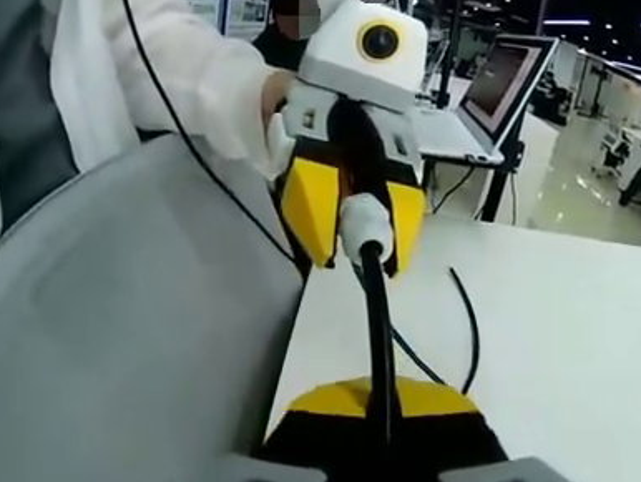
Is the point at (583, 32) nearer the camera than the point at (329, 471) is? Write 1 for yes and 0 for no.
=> 0
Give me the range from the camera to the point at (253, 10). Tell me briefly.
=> It's about 226.6 cm away.
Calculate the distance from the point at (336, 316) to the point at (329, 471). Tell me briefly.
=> Around 36.6 cm, point to point.
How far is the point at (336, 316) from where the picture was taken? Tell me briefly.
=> Approximately 42.8 cm.
